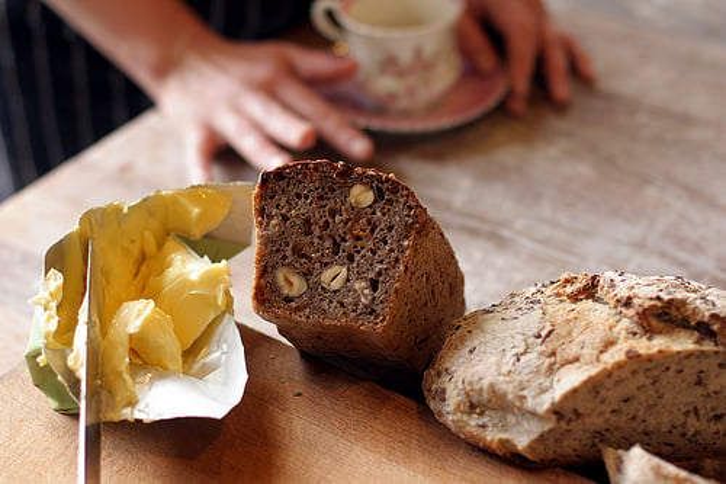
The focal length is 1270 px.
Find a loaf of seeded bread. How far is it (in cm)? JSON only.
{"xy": [355, 268], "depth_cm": 56.3}
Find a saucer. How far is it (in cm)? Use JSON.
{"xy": [430, 118], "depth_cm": 83.4}
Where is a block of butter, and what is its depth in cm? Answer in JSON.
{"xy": [148, 305], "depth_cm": 58.0}
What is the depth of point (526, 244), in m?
0.74
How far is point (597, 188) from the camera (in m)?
0.78
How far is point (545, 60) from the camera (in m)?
0.89
